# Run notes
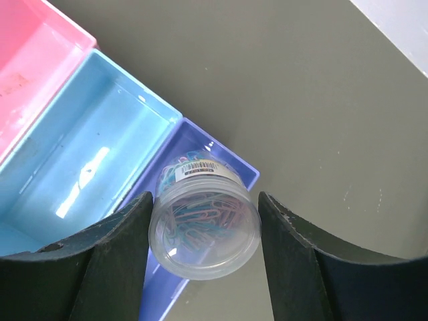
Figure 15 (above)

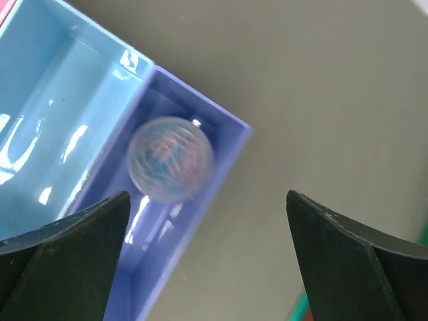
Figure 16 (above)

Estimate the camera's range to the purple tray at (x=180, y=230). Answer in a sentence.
The depth of the purple tray at (x=180, y=230) is 18.8 cm.
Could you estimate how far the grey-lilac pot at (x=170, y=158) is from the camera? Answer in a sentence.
From the lens, the grey-lilac pot at (x=170, y=158) is about 19.5 cm away.
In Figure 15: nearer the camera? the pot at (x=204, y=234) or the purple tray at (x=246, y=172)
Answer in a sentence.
The nearer to the camera, of the pot at (x=204, y=234) and the purple tray at (x=246, y=172), is the pot.
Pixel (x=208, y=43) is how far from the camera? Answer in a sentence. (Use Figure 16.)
The depth of pixel (x=208, y=43) is 23.7 cm.
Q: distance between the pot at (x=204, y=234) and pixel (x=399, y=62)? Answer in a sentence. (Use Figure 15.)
In the real scene, the pot at (x=204, y=234) and pixel (x=399, y=62) are separated by 32.9 cm, point to point.
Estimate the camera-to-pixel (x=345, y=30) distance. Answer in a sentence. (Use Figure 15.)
From the lens, pixel (x=345, y=30) is about 29.6 cm away.
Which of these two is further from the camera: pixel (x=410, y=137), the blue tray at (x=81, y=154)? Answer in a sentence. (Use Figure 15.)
Comparing how far pixel (x=410, y=137) and the blue tray at (x=81, y=154) are from the camera, the farther is pixel (x=410, y=137).
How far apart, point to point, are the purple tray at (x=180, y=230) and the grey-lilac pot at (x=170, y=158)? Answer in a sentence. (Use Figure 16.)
Measured point to point, the purple tray at (x=180, y=230) and the grey-lilac pot at (x=170, y=158) are 5.3 cm apart.
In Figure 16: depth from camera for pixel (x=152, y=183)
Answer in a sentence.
The camera is separated from pixel (x=152, y=183) by 18.7 cm.
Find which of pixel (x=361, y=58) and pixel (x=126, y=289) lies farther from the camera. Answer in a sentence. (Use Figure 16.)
From the camera's viewpoint, the farther of pixel (x=361, y=58) and pixel (x=126, y=289) is pixel (x=361, y=58).
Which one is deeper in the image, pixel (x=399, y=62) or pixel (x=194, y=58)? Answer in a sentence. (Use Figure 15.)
Depth comparison of pixel (x=194, y=58) and pixel (x=399, y=62): the farther is pixel (x=399, y=62).
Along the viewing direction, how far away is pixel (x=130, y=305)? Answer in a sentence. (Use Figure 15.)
From where the picture was taken, pixel (x=130, y=305) is about 10.2 cm away.
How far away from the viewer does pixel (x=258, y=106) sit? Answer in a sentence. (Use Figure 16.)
Measured from the camera, pixel (x=258, y=106) is 25.6 cm away.
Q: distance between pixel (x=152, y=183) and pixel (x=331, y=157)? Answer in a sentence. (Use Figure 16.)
A string stretched from pixel (x=152, y=183) to pixel (x=331, y=157) would measure 19.8 cm.
